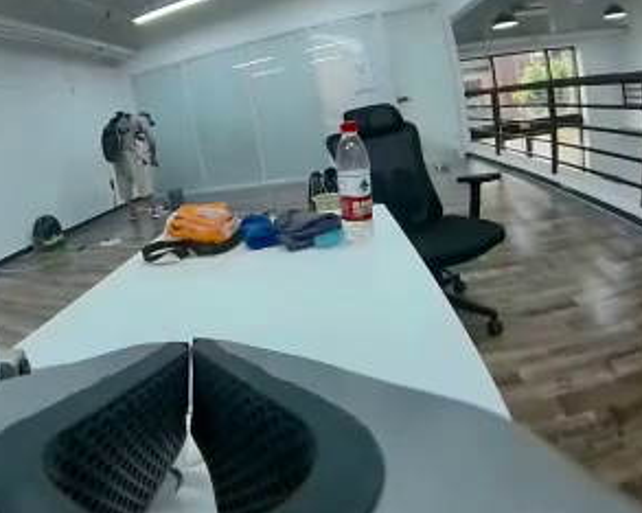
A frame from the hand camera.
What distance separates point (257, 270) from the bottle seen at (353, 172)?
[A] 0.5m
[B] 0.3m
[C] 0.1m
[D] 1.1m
B
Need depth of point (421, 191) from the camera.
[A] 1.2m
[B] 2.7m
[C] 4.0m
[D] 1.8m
D
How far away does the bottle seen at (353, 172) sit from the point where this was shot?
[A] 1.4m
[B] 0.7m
B
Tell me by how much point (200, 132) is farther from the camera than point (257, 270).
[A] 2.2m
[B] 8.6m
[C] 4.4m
C
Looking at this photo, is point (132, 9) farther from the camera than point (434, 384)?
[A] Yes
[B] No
A
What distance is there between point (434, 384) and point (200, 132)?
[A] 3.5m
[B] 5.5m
B
